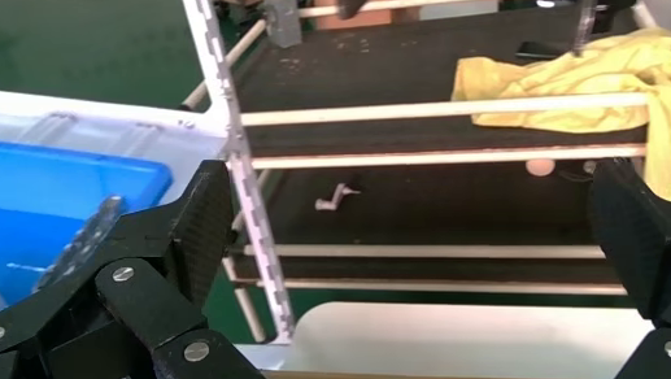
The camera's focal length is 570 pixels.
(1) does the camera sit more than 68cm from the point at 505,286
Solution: yes
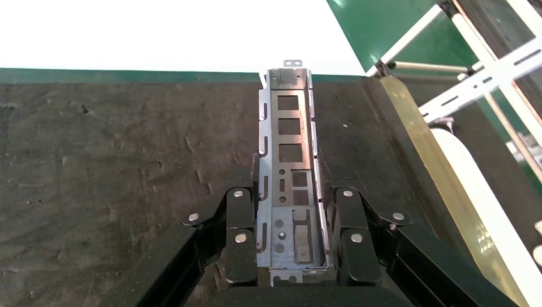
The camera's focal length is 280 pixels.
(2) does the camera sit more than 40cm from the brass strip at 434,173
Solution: no
